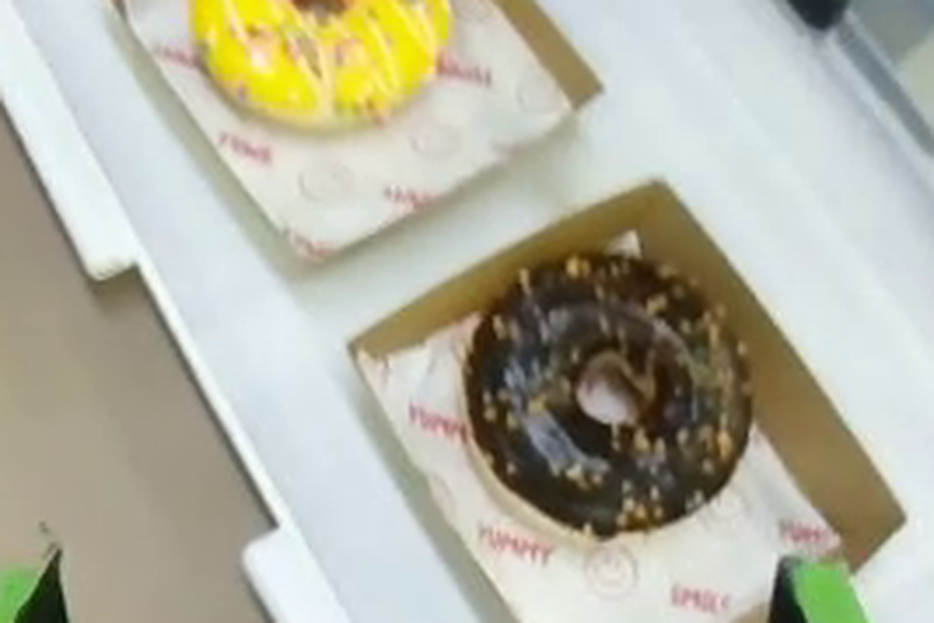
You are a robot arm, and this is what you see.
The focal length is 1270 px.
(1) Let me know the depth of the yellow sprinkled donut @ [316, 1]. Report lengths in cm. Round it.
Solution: ~45 cm
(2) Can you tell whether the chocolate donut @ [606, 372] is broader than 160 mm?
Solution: nope
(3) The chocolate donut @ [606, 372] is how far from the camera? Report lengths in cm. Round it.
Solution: ~39 cm
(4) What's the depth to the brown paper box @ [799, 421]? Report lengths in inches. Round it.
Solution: ~16 in
